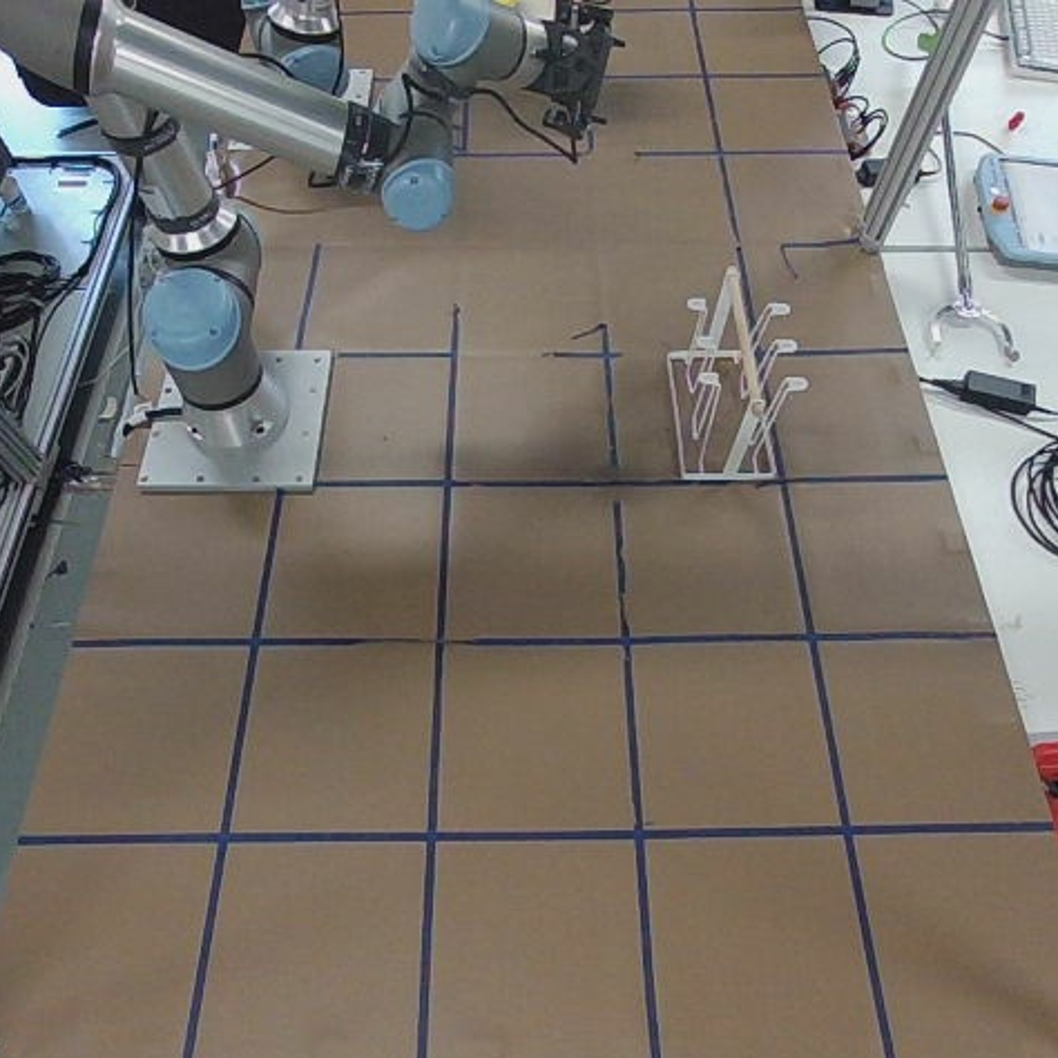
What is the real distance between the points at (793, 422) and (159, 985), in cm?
107.1
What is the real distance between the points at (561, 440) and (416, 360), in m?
0.27
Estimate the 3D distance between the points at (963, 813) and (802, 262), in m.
0.89
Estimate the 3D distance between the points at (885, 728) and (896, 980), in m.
0.27
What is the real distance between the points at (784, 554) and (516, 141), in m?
0.94
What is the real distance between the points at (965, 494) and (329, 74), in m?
1.22
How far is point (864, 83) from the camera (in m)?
1.76
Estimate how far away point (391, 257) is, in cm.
140.3
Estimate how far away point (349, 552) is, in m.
1.13
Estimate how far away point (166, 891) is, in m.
0.92
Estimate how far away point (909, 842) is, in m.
0.93
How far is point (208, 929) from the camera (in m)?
0.90
